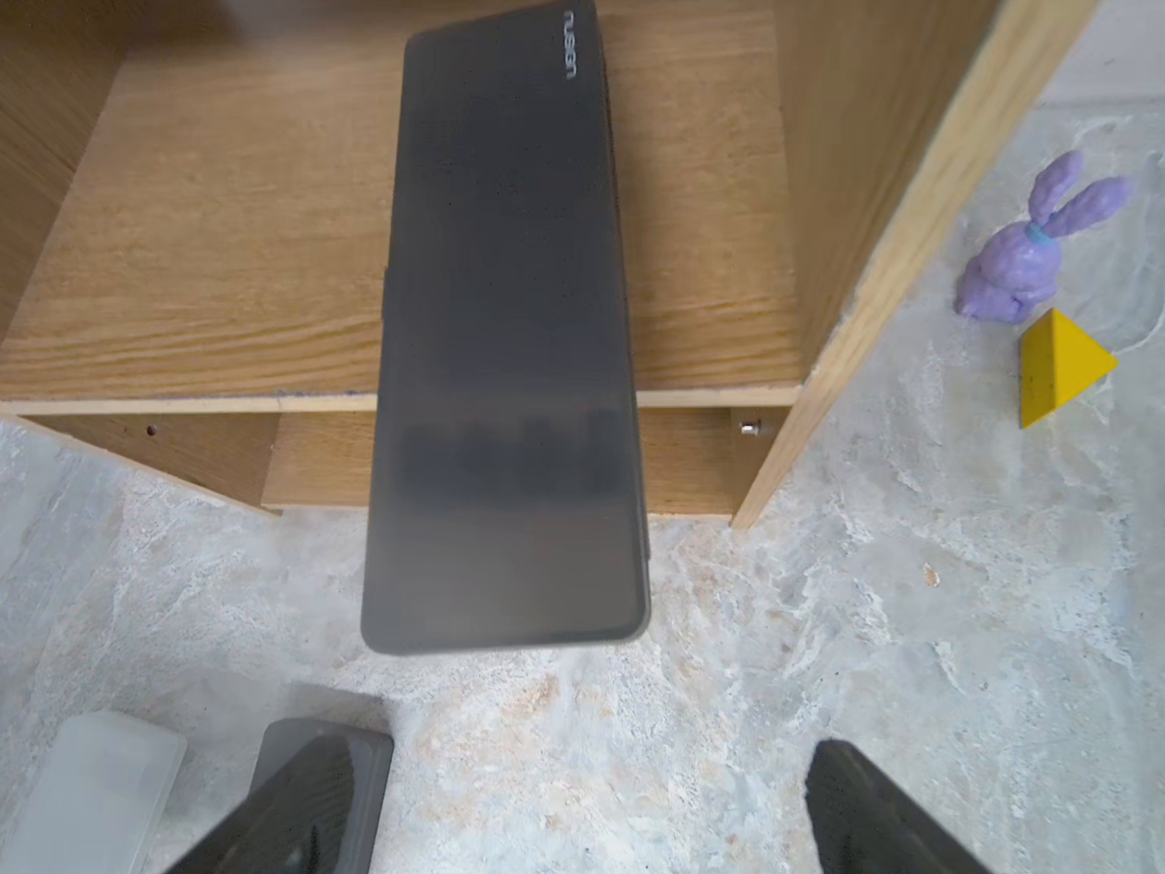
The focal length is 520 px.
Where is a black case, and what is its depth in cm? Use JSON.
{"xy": [508, 499], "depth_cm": 13.1}
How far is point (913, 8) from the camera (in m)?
0.086
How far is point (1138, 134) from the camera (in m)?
0.346
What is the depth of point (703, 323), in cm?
16.0
